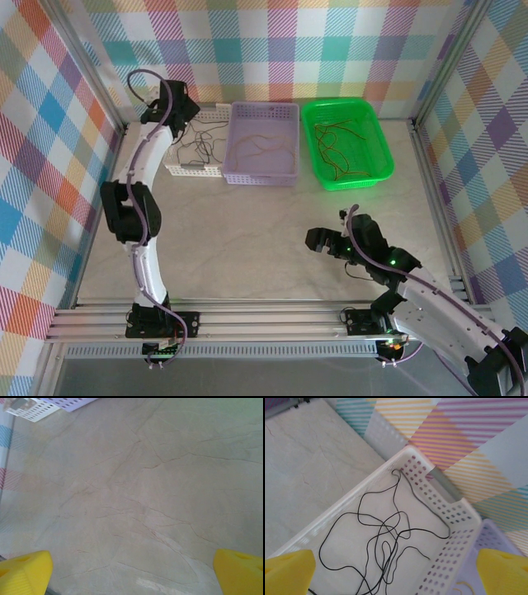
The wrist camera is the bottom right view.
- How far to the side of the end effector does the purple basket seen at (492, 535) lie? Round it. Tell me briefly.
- Something like 20 cm right.
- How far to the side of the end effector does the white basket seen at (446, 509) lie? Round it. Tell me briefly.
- Something like 11 cm right.
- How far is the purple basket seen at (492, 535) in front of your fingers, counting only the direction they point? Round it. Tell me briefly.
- 19 cm in the pointing direction.
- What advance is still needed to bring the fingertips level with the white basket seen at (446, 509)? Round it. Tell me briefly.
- Approximately 23 cm.
